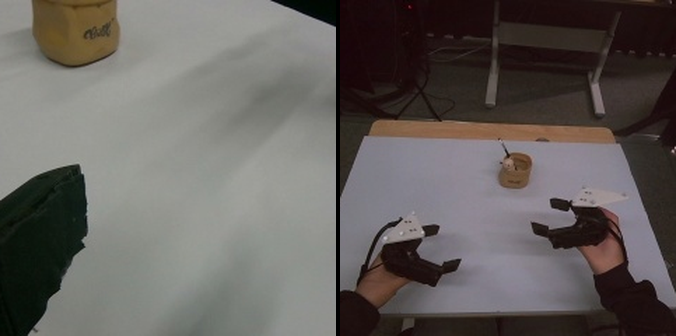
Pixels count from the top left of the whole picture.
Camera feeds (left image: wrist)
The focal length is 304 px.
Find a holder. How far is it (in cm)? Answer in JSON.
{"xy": [75, 28], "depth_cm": 27.5}
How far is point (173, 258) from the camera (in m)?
0.19
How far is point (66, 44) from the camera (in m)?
0.28
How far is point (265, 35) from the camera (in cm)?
42.8
